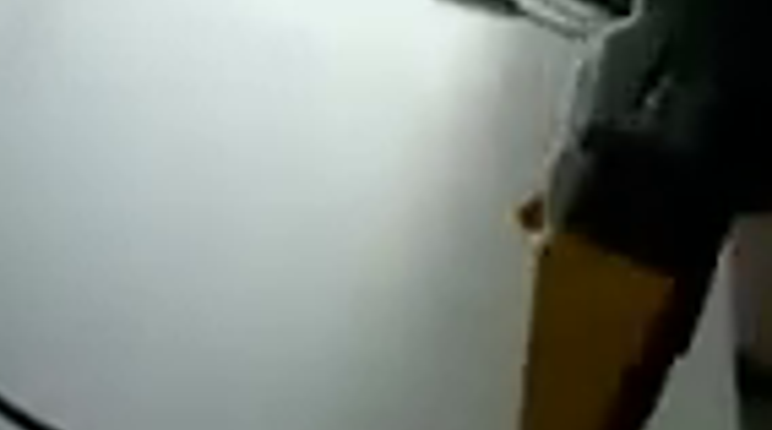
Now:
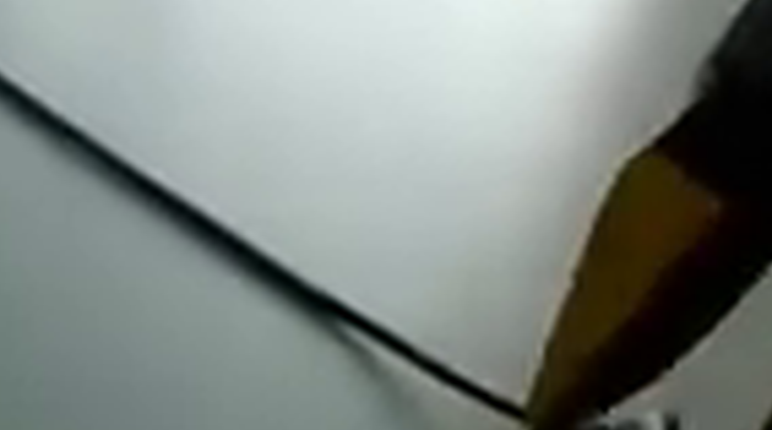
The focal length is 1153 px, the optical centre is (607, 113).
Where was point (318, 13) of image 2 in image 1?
[182, 81]
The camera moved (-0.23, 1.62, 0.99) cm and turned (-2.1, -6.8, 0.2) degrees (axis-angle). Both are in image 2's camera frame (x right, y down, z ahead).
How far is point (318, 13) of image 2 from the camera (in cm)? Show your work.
In image 1: (182, 81)
Lens distortion: too large to triangulate
Depth ≈ 68.1 cm
